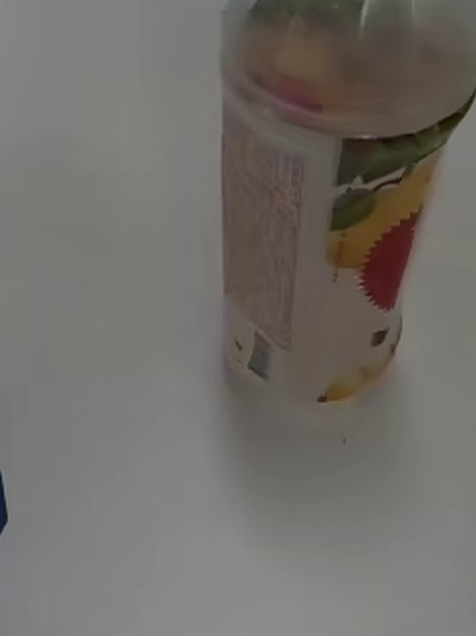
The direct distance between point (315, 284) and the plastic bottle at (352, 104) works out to 2.6in.
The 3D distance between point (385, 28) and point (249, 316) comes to 4.6in.
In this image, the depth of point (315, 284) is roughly 8.8in.
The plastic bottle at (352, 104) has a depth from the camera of 6.6in.
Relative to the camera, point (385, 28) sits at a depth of 6.3in.
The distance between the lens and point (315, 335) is 9.6in.
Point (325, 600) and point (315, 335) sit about 3.4in from each other.
